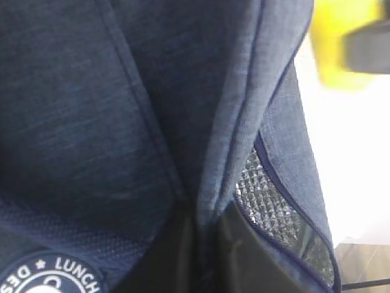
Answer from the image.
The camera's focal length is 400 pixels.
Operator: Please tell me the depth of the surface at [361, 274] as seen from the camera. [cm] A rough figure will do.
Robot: 238 cm.
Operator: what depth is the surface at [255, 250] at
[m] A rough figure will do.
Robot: 0.09 m.
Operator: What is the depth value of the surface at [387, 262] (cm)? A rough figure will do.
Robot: 266 cm.
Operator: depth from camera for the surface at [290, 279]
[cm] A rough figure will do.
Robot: 8 cm.
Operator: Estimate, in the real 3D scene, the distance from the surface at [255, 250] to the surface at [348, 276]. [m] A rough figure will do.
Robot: 2.42 m.
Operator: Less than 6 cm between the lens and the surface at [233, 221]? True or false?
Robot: False.
